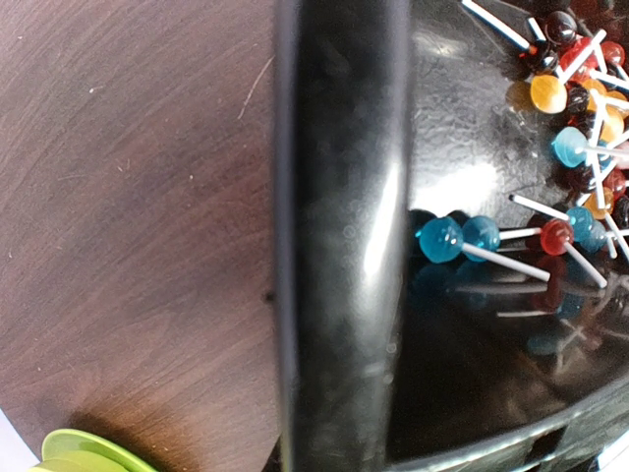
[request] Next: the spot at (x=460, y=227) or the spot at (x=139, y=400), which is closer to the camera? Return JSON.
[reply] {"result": "spot at (x=460, y=227)"}
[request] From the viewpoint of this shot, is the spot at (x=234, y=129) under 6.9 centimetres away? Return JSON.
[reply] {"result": false}
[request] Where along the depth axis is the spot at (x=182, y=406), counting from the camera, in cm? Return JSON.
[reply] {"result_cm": 17}
